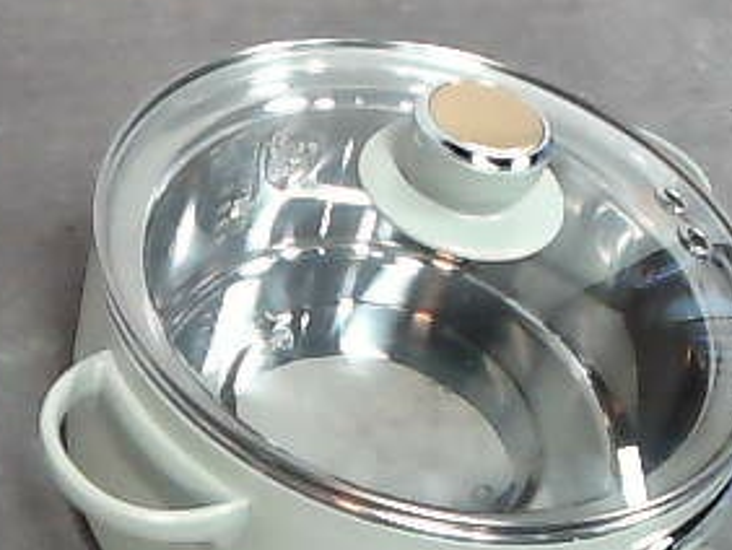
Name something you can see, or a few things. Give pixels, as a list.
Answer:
- pot (128,494)

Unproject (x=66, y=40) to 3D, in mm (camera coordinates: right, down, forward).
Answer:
(-173, -135, 698)

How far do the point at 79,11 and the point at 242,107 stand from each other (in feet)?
0.998

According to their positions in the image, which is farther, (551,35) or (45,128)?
(551,35)

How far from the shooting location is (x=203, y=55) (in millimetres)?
714

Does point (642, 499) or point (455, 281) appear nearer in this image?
point (642, 499)

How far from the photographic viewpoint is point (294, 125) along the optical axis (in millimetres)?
476

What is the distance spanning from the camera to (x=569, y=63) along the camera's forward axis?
2.611 feet

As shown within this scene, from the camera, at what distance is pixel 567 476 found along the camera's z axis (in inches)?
18.90

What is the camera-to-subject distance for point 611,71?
79.8 centimetres

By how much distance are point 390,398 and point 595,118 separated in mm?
148

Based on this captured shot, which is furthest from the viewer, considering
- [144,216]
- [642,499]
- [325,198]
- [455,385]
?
[455,385]

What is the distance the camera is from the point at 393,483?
0.484m

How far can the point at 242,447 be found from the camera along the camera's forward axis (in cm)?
33.5

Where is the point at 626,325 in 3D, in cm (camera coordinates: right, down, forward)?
(10.5, 2.1, 47.7)

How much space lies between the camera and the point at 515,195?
36.9 cm

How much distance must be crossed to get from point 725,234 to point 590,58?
1.226 feet

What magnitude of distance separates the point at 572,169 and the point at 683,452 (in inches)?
5.73
